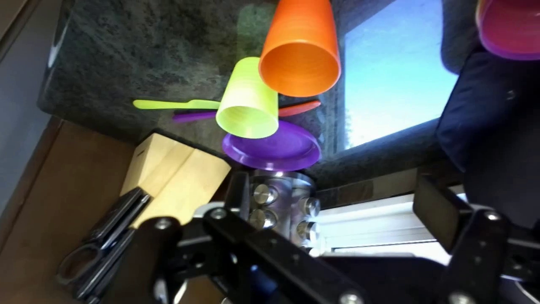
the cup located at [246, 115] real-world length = 4.0 in
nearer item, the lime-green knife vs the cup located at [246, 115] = The cup
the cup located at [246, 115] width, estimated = 2.7 in
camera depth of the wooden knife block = 24.0 in
